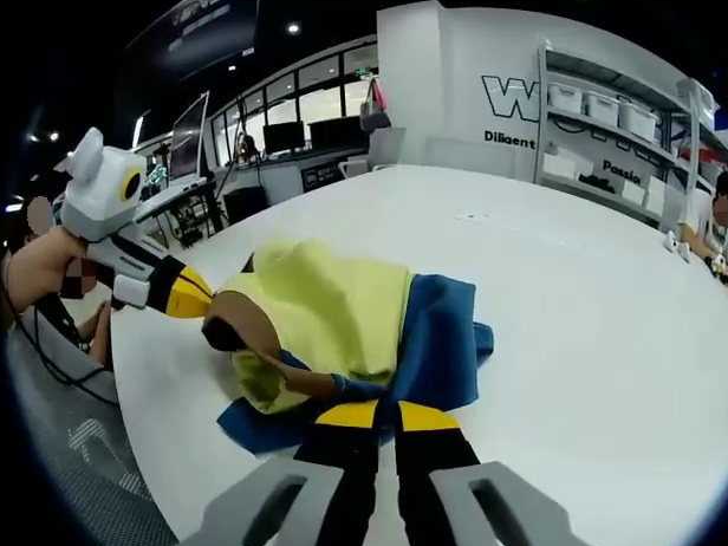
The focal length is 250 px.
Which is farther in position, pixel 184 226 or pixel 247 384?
pixel 184 226

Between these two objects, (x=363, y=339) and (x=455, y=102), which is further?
(x=455, y=102)

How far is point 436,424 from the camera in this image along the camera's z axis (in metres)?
0.079

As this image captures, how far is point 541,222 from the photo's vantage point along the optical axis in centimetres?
41.7

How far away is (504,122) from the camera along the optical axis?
6.156 ft

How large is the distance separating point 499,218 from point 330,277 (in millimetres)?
423

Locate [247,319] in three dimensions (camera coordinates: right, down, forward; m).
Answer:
(-0.067, 0.025, 0.129)

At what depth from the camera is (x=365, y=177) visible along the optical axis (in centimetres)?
83.4

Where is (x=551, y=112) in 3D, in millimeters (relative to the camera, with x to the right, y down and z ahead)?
(1396, -1286, 1209)

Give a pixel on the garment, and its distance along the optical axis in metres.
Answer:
(333, 311), 0.146 metres

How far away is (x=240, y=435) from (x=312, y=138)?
406.5 centimetres

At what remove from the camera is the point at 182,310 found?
0.158 meters

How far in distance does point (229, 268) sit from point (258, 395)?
0.864 feet

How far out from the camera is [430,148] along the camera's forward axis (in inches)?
41.24

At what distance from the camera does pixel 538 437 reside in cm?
10.8

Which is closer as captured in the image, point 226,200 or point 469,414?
point 469,414

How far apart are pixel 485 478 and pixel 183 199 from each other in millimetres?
704

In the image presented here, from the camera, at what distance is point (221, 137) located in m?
4.849
